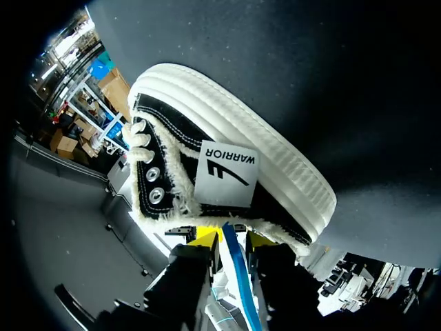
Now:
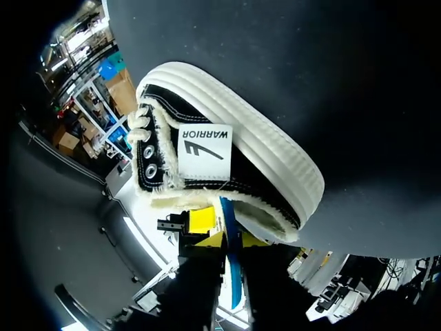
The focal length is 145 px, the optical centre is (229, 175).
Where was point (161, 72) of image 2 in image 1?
[154, 78]
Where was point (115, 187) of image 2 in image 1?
[118, 182]
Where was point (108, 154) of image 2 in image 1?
[108, 151]
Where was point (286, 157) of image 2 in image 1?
[304, 183]
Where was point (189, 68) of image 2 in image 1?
[187, 73]
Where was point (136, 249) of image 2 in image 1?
[143, 242]
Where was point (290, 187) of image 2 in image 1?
[306, 213]
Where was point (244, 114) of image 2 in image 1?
[258, 133]
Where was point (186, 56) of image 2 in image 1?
[181, 57]
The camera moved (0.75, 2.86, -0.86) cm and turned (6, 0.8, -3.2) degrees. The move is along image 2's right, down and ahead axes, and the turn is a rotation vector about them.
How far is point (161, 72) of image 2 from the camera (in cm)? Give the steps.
Same point in image 1: (154, 78)
Lens distortion: too large to triangulate
Depth ≈ 10.4 cm
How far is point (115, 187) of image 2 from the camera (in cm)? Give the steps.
Same point in image 1: (118, 182)
Lens distortion: too large to triangulate
Depth ≈ 244.7 cm
